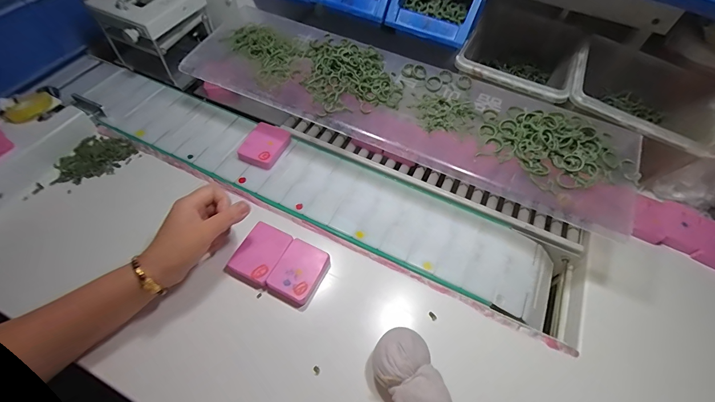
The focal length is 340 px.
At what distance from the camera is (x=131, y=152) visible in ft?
1.69

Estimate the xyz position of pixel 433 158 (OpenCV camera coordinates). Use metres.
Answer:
(0.093, -0.052, 0.419)

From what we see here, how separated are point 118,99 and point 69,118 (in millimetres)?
92

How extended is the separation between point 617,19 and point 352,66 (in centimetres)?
43.6

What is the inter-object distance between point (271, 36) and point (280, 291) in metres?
0.36

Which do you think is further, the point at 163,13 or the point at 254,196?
the point at 163,13

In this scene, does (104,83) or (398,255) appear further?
(104,83)

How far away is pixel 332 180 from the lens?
1.656 feet

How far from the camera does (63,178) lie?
0.49 meters

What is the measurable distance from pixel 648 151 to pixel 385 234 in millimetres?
397

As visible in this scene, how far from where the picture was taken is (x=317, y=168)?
513 millimetres

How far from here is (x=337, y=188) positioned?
0.50 meters

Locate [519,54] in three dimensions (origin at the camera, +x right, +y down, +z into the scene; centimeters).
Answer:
(29.3, -26.6, 61.4)

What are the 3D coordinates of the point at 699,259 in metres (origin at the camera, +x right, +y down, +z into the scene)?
(0.477, 0.082, 0.474)

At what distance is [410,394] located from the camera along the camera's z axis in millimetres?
316

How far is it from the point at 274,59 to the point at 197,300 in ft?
1.11

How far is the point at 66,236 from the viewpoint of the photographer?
492 mm

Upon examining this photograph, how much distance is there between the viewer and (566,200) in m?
0.39

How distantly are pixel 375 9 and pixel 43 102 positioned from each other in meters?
0.50

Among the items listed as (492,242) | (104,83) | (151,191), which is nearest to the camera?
(492,242)

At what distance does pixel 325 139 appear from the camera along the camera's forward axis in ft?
1.85

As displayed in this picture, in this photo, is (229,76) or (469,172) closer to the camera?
(469,172)

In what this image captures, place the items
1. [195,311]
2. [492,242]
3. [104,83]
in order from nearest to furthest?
[195,311], [492,242], [104,83]
